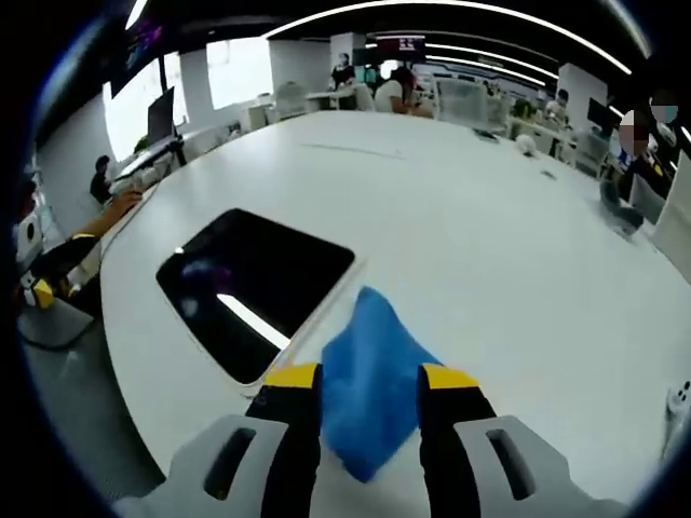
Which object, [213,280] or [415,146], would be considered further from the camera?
[415,146]

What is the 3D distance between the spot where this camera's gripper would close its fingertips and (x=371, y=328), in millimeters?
21

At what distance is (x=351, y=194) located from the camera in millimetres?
317

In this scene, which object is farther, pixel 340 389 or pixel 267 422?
pixel 340 389

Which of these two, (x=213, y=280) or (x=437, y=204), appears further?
(x=437, y=204)

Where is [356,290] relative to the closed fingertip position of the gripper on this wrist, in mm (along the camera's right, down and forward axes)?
(-13, -33, 69)

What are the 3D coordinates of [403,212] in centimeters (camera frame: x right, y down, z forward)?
(5.6, -6.7, 28.1)

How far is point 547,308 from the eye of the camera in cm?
17.0

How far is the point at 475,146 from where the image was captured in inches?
21.32

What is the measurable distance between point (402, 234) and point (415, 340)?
13.3 cm

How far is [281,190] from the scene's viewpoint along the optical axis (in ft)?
1.115

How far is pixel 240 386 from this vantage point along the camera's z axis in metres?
0.131

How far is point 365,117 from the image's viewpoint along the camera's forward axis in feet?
2.696

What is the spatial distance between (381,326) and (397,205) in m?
0.194

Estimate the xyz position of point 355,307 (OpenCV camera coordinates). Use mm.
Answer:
(-3, 30, 162)

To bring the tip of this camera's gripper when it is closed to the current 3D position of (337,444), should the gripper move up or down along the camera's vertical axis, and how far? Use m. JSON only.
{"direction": "down", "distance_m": 0.036}

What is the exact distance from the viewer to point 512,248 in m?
0.230

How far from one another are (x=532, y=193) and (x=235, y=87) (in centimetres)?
577.5

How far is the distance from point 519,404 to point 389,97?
231.3 cm

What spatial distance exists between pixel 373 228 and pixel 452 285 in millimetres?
111

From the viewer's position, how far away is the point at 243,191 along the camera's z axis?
1.161 ft

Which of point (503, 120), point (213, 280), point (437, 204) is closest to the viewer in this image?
point (213, 280)

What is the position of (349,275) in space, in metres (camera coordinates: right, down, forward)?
(-0.009, 0.010, 0.205)

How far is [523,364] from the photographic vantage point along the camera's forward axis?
0.447ft

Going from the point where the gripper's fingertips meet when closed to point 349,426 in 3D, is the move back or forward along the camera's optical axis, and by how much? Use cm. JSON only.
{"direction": "back", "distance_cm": 3.2}

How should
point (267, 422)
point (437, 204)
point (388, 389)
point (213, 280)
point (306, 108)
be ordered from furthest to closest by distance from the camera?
point (306, 108) > point (437, 204) > point (213, 280) > point (388, 389) > point (267, 422)

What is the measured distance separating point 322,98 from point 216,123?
8.153 ft
